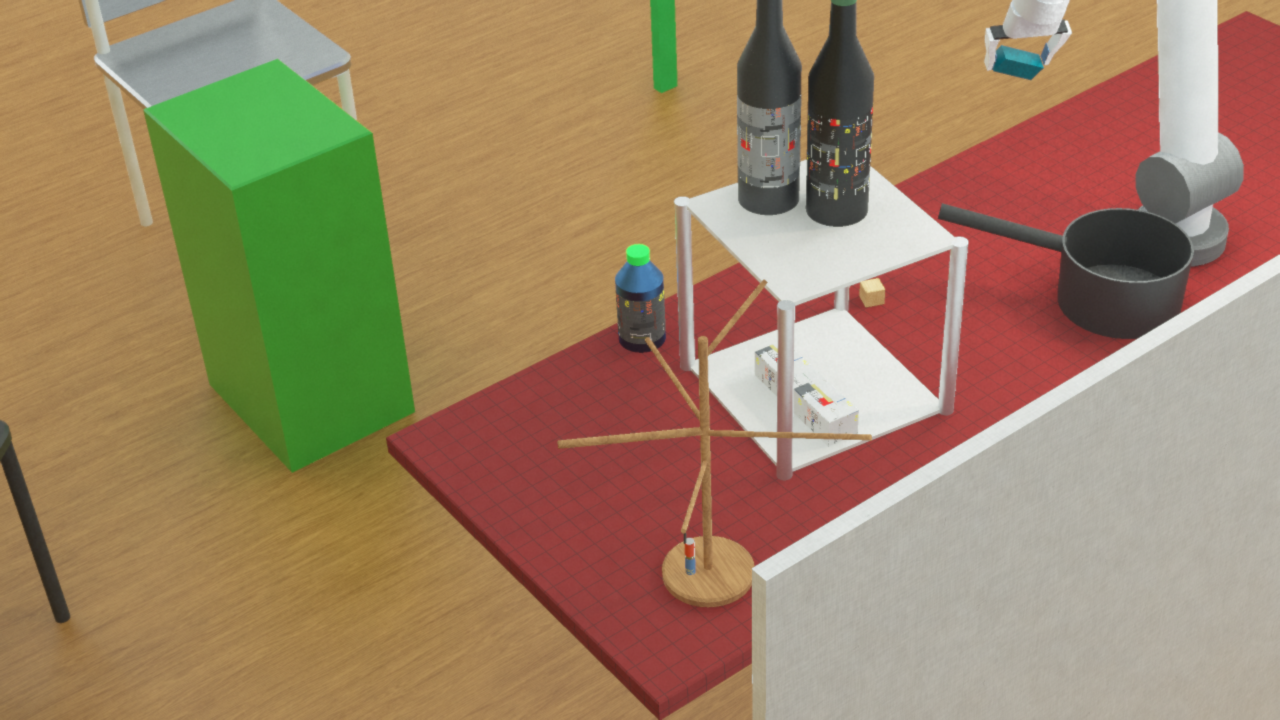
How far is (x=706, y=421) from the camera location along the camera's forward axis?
200.1cm

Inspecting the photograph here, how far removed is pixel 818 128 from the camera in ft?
7.087

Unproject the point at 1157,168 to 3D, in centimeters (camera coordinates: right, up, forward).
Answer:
(70.4, 26.0, 252.7)

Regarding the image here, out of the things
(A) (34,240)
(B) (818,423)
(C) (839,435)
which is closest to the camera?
(C) (839,435)

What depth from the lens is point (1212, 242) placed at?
2564 mm

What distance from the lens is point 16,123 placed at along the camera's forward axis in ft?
15.614

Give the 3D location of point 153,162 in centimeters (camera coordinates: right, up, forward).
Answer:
(-120.1, 48.7, 458.8)

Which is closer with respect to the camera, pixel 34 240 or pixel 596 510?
pixel 596 510

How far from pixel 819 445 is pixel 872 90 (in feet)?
1.488

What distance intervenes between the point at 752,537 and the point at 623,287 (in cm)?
40.8

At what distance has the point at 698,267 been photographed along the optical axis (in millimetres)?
4157

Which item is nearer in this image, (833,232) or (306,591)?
(833,232)

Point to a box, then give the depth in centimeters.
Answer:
(810, 395), 232.7 centimeters

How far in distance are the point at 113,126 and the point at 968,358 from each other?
116.16 inches

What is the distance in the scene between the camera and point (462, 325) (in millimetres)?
4026

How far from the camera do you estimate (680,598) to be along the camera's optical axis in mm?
2120

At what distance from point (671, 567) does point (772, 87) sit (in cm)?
56.7

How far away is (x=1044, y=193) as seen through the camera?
273.4cm
